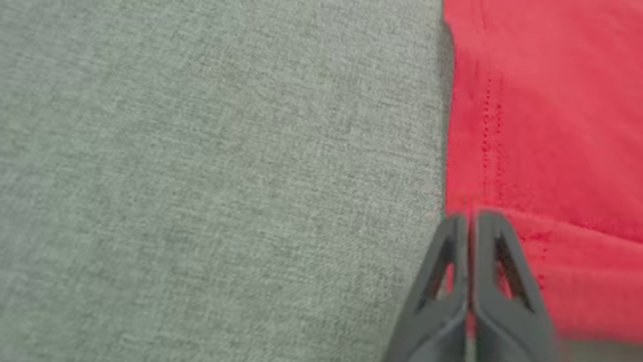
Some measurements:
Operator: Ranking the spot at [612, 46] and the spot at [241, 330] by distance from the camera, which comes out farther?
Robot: the spot at [612, 46]
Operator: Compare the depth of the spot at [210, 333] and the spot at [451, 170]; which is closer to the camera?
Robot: the spot at [210, 333]
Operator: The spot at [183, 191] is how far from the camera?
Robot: about 14.6cm
